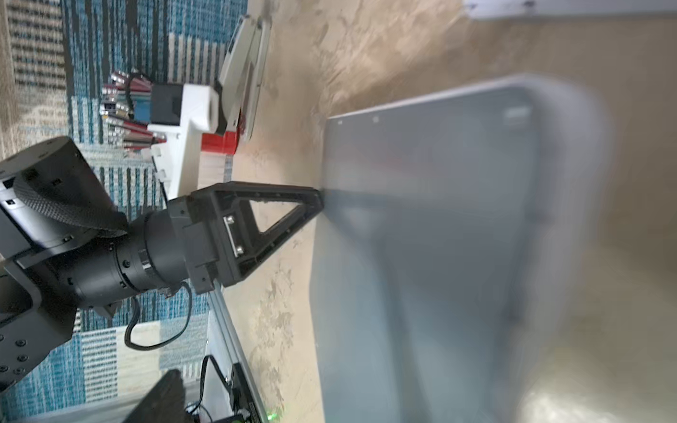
[request] Estimate depth: the spot at pixel (x=125, y=263). (in cm) A rough figure will do. Use a full sentence.
[reply] The distance between the lens and the spot at pixel (x=125, y=263) is 22 cm.
[request] How much distance separates the camera from the spot at pixel (x=182, y=369), in cm? A rough figure will do. Use a full sentence.
[reply] The spot at pixel (x=182, y=369) appears at a camera distance of 73 cm.
[request] What's the straight distance from the spot at pixel (x=55, y=255) over to the spot at pixel (x=125, y=263), in cm? A rough figure will do. Use a full sentence.
[reply] In the real scene, the spot at pixel (x=55, y=255) and the spot at pixel (x=125, y=263) are separated by 4 cm, point to point.
[request] Depth of the spot at pixel (x=44, y=53) from the viewer, in cm? A rough figure will do. Use a full sentence.
[reply] The distance from the camera to the spot at pixel (x=44, y=53) is 40 cm.
[request] Measure the straight-line distance from the spot at pixel (x=295, y=161) to the spot at pixel (x=44, y=53). (in cm) A rough figure will do. Use a full sentence.
[reply] The segment joining the spot at pixel (x=295, y=161) and the spot at pixel (x=44, y=53) has a length of 41 cm.
[request] distance from camera to the spot at pixel (x=295, y=161), in cm? A rough figure will do. Use a full sentence.
[reply] The spot at pixel (x=295, y=161) is at a depth of 34 cm.
